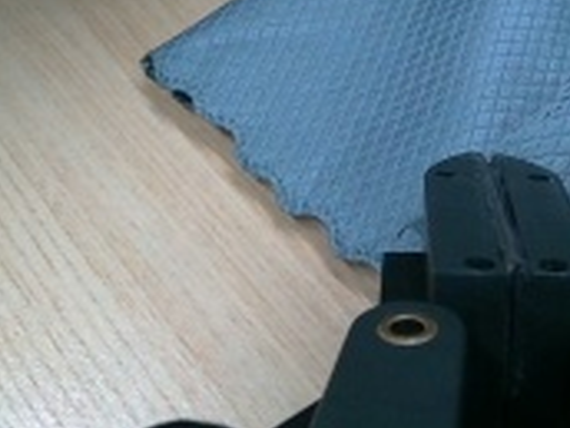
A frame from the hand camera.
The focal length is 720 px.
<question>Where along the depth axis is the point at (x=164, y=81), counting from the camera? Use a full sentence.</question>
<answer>In this image, the depth of the point at (x=164, y=81) is roughly 0.162 meters.</answer>
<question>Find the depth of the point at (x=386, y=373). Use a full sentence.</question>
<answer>The scene depth at the point at (x=386, y=373) is 0.065 meters.</answer>
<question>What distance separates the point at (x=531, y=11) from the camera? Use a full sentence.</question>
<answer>The point at (x=531, y=11) lies at roughly 0.142 meters from the camera.</answer>
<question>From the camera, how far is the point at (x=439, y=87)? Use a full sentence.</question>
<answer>The scene depth at the point at (x=439, y=87) is 0.137 meters.</answer>
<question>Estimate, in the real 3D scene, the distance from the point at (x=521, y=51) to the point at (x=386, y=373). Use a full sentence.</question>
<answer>The Euclidean distance from the point at (x=521, y=51) to the point at (x=386, y=373) measures 0.092 meters.</answer>
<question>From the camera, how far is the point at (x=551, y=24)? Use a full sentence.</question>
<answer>The point at (x=551, y=24) sits 0.139 meters from the camera.</answer>
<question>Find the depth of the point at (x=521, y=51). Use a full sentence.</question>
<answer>The point at (x=521, y=51) appears at a camera distance of 0.135 meters.</answer>
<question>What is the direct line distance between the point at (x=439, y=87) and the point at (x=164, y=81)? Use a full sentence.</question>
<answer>The Euclidean distance from the point at (x=439, y=87) to the point at (x=164, y=81) measures 0.061 meters.</answer>
